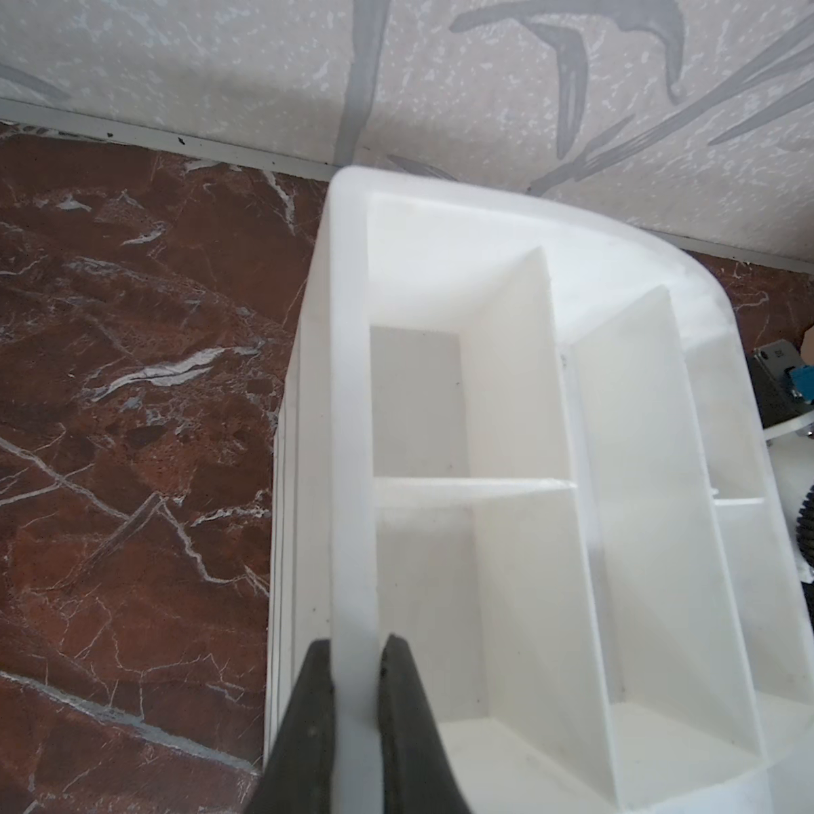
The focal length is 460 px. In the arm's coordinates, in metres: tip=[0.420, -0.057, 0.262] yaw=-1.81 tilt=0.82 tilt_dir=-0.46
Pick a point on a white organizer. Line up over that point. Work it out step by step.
White organizer: pixel (528, 501)
Where the gripper would land: (360, 662)
Gap right in the image: about 0.053 m
Gap up in the image: about 0.033 m
Image right, in the arm's axes = (cos(yaw), sin(yaw)) = (cos(-1.81), sin(-1.81)) = (-0.237, -0.972)
Image up, in the arm's axes = (-sin(yaw), cos(yaw)) = (0.972, -0.237)
Move = gap right * image right + gap up * image up = 0.053 * (-0.237, -0.972) + 0.033 * (0.972, -0.237) = (0.020, -0.059) m
Target = tip + move = (0.420, -0.057) + (0.020, -0.059) = (0.440, -0.116) m
Length of the move = sqrt(0.020^2 + (-0.059)^2) = 0.062 m
Lined up before moving (within 0.02 m)? 0.062 >= 0.02, so no
